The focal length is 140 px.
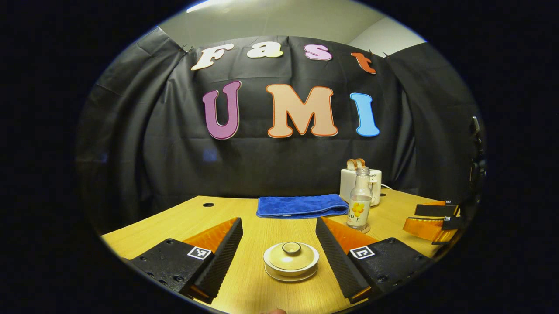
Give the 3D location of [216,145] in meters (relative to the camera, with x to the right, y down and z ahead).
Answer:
(-0.328, -0.085, 0.685)

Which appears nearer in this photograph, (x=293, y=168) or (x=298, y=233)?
(x=298, y=233)

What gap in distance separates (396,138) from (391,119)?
0.14 m

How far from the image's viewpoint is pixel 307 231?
0.35 metres

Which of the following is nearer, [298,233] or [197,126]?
[298,233]

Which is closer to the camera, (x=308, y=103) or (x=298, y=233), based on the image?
(x=298, y=233)

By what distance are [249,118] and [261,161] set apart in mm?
254

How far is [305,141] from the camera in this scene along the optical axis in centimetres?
67.2

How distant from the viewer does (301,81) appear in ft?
2.17

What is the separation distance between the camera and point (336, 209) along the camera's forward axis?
450 millimetres

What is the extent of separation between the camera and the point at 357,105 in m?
0.65

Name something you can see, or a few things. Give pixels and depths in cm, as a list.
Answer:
- bottle (360, 202): 29.1 cm
- folded blue towel (300, 205): 49.7 cm
- lidded teacup (291, 258): 16.2 cm

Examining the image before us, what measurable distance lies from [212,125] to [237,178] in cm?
34.5

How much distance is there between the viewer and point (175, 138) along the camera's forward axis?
2.036ft

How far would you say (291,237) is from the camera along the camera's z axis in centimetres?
32.1

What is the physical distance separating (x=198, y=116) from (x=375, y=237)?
96.6 cm

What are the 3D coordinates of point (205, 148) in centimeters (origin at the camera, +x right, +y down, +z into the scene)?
(-39.8, -6.3, 68.4)

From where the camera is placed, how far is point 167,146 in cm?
57.5
